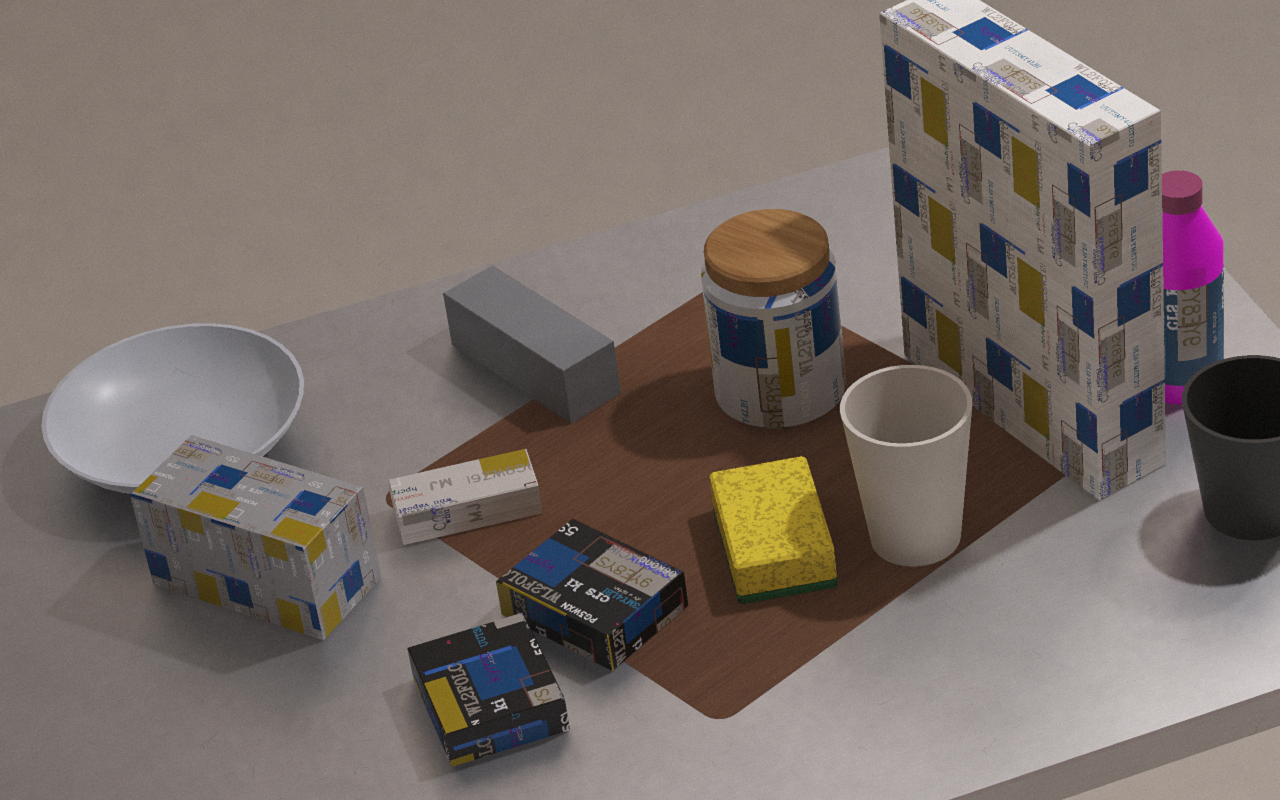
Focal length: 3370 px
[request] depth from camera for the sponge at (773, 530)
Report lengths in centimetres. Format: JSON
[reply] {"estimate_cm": 206}
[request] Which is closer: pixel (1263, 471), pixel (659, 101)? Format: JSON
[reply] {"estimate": "pixel (1263, 471)"}
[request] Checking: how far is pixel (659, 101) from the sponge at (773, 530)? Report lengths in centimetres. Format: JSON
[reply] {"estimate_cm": 192}
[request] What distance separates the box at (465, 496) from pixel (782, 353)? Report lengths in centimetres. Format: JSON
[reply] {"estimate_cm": 22}
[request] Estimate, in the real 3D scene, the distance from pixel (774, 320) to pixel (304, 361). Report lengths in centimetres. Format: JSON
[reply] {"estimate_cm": 36}
